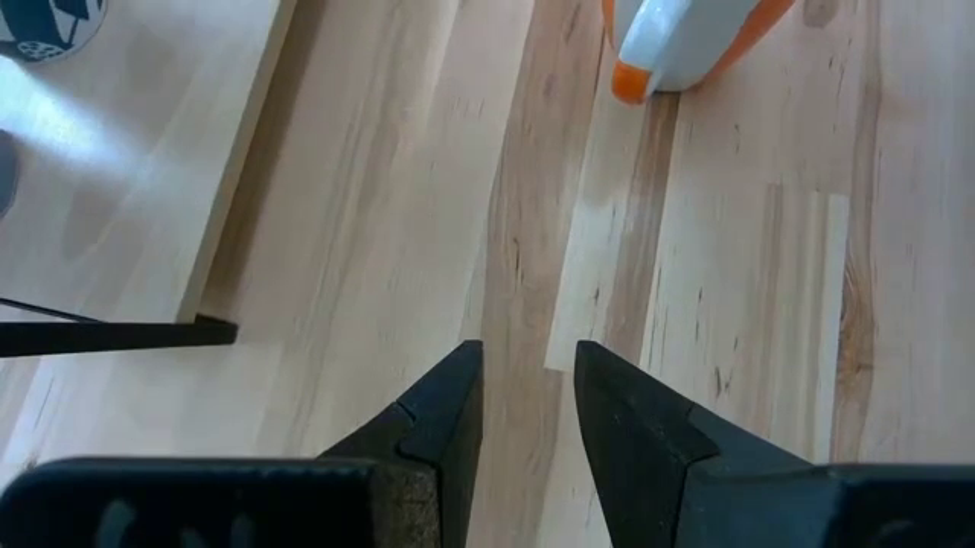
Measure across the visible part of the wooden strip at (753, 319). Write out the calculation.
Real span ≈ 8.5 cm
Opposite edges: (652, 311), (837, 326)
Apparent span = √((837 - 652)² + (326 - 311)²) = 186 px
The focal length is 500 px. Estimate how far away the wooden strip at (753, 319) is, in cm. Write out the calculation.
Distance from the camera = focal length × real span / apparent span = 500 × 8.5 / 186 = 22.8 cm
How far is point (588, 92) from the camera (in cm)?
26.5
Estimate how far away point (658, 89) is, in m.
0.251
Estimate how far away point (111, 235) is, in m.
0.224
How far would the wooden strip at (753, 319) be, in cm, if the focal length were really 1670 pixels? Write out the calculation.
Distance from the camera = focal length × real span / apparent span = 1670 × 8.5 / 186 = 76.3 cm
